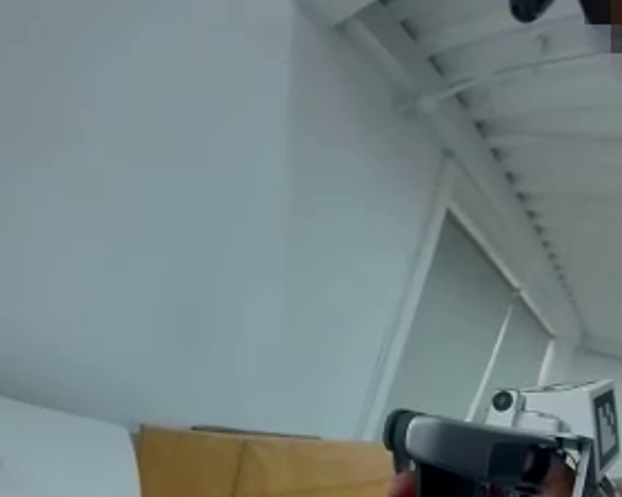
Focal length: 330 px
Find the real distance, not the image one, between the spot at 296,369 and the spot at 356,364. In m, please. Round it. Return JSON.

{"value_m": 0.4}

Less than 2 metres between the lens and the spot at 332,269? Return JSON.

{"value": true}

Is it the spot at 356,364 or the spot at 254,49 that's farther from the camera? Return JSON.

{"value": "spot at 356,364"}

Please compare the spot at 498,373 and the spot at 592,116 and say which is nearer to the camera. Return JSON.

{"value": "spot at 592,116"}

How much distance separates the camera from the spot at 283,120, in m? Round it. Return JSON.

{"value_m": 1.4}

